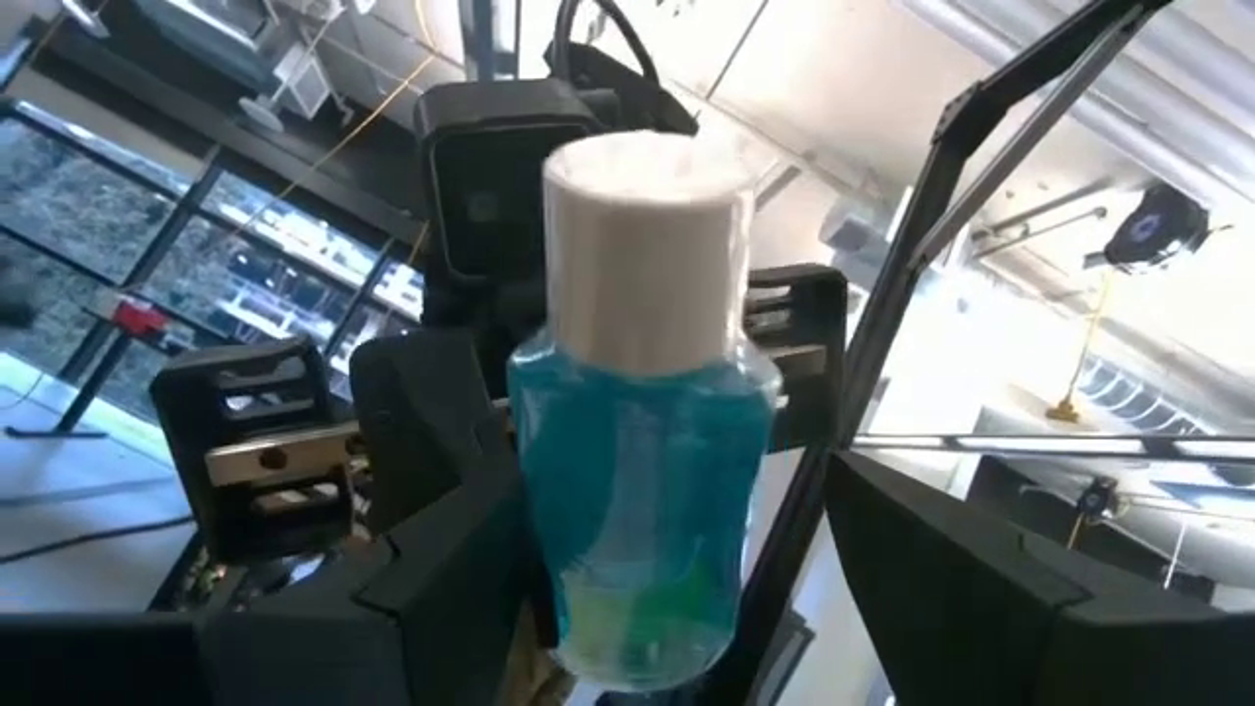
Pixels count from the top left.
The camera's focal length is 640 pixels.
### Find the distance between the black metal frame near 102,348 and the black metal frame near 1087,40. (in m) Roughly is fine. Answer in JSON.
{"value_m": 5.12}

